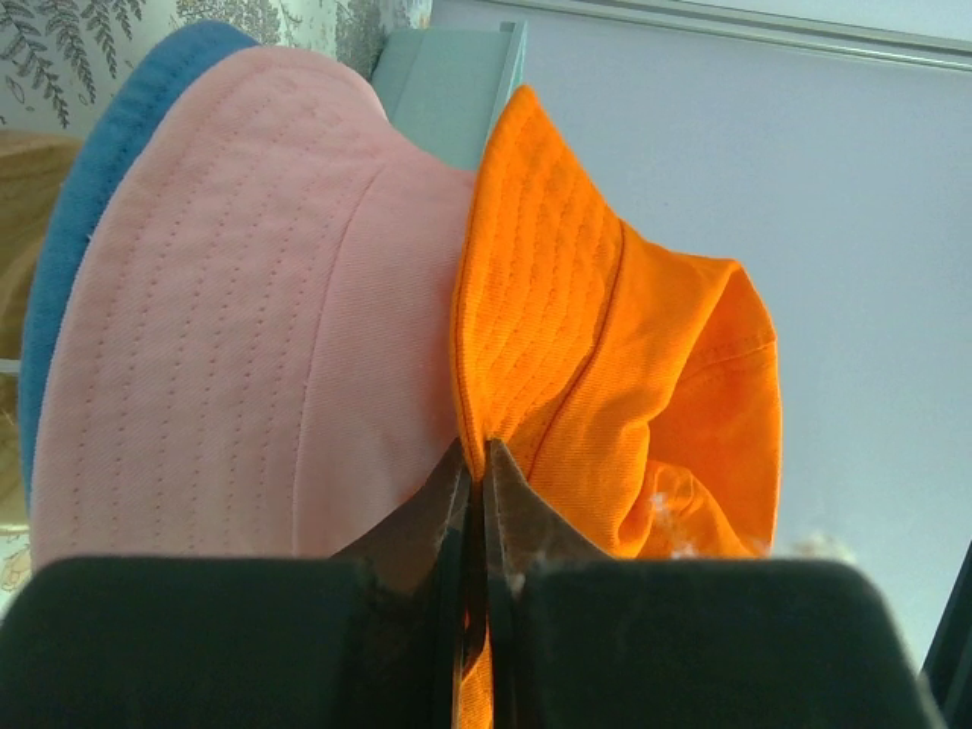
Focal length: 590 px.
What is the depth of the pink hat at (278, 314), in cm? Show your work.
Actual size ≈ 8.1 cm
Edges: (70, 300), (447, 326)
Size in pixels = √((447 − 70)² + (326 − 300)²) = 378 px
Distance = focal length × actual size / size in pixels = 590 × 8.1 / 378 = 12.6 cm
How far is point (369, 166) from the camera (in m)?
0.16
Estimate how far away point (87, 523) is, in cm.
12.4
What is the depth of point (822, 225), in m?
0.86
